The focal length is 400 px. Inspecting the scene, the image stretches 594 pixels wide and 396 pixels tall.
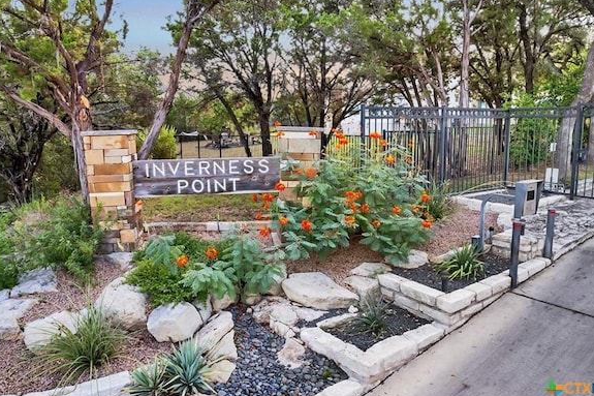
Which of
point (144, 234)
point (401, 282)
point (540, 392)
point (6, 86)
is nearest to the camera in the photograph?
point (540, 392)

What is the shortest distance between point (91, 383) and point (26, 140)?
8.99 m

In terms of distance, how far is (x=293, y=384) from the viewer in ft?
7.91

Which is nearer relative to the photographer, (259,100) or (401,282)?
(401,282)

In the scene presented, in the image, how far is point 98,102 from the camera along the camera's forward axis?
29.1 ft

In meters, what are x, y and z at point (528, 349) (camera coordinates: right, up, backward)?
(1.51, -0.99, -2.60)

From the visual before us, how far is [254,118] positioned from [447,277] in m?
9.57

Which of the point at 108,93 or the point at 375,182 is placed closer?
the point at 375,182

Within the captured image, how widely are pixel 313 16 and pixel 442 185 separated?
6.30 m

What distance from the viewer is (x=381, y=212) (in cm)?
379

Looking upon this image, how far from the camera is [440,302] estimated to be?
289 centimetres

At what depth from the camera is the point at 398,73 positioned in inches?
473

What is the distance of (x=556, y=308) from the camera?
303 centimetres

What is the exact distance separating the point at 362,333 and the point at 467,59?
9.35 m

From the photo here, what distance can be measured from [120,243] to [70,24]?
4.93 m

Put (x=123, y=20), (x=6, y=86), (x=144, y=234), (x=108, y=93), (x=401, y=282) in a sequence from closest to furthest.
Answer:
1. (x=401, y=282)
2. (x=144, y=234)
3. (x=6, y=86)
4. (x=123, y=20)
5. (x=108, y=93)

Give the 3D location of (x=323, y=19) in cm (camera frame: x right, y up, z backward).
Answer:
(61, 404, -893)

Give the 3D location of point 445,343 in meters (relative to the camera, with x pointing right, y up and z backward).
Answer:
(1.03, -1.01, -2.77)

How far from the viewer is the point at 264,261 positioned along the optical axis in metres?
3.25

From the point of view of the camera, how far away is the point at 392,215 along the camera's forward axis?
12.1 feet

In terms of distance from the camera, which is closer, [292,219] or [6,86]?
[292,219]

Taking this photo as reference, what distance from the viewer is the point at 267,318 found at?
302 centimetres

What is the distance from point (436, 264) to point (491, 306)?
61 centimetres
